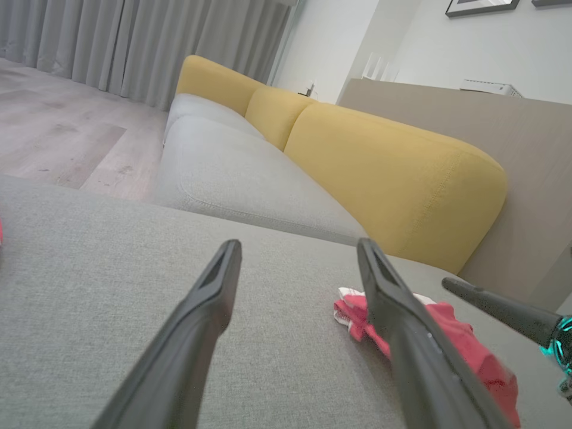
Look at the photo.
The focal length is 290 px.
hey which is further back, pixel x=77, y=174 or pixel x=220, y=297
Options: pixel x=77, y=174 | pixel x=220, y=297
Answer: pixel x=77, y=174
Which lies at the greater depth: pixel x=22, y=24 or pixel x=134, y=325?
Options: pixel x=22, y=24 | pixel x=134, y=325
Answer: pixel x=22, y=24
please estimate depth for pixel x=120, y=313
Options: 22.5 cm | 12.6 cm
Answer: 22.5 cm
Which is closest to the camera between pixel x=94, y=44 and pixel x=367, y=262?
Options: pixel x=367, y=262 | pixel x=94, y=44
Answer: pixel x=367, y=262
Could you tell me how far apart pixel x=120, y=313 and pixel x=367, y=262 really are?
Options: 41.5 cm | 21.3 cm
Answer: 21.3 cm
